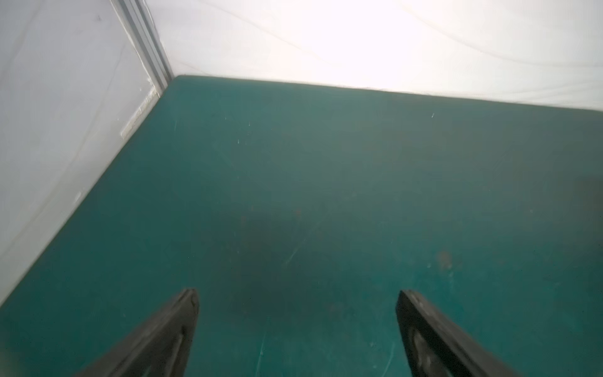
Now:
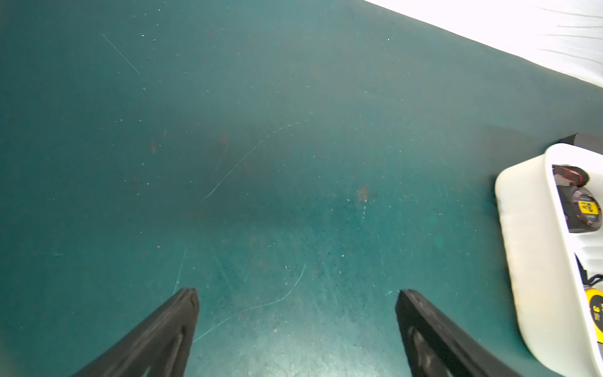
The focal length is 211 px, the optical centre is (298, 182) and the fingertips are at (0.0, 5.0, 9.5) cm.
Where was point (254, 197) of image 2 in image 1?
[329, 263]
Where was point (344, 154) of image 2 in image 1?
[413, 218]
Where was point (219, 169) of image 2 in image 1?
[295, 238]
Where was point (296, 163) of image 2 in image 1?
[365, 229]
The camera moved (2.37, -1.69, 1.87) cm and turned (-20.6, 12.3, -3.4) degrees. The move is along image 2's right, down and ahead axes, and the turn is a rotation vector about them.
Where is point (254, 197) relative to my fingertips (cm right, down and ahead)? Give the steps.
In image 1: (329, 263)
Lens distortion: small
Without the rotation = (329, 263) rotated by (20.6, -12.3, 3.4) degrees = (280, 183)
Disparity in x = 280 − 254 = 26 px
Pixels from centre = 280 − 298 = -18 px
Depth = (focal length × move right − pixels from centre × move ahead) ÷ disparity = (211 × 2.37 − (-18) × 1.87) ÷ 26 = (500.07 − (-33.66)) ÷ 26 = 533.73 ÷ 26 = 20.5 cm
Right of the camera = (x − centre x) × depth ÷ focal length = (254 − 298) × 20.5 ÷ 211 = -4.3 cm
Down from the camera = (y − centre y) × depth ÷ focal length = (197 − 182) × 20.5 ÷ 211 = 1.5 cm
Offset = (right, down, depth) − fingertips = (-4.3, 1.5, 20.5) − (0.0, 5.0, 9.5) = (-4.3, -3.5, 11.0) cm
Is that point where the fingertips would close? no
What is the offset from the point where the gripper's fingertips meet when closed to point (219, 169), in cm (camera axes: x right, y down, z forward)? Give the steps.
In image 1: (295, 238)
Lens distortion: small
Without the rotation = (295, 238) rotated by (20.6, -12.3, 3.4) degrees = (248, 159)
Disparity in x = 248 − 219 = 29 px
Pixels from centre = 248 − 298 = -50 px
Depth = (focal length × move right − pixels from centre × move ahead) ÷ disparity = (211 × 2.37 − (-50) × 1.87) ÷ 29 = (500.07 − (-93.5)) ÷ 29 = 593.57 ÷ 29 = 20.5 cm
Right of the camera = (x − centre x) × depth ÷ focal length = (219 − 298) × 20.5 ÷ 211 = -7.7 cm
Down from the camera = (y − centre y) × depth ÷ focal length = (169 − 182) × 20.5 ÷ 211 = -1.3 cm
Offset = (right, down, depth) − fingertips = (-7.7, -1.3, 20.5) − (0.0, 5.0, 9.5) = (-7.7, -6.3, 11.0) cm
Is that point where the fingertips would close? no
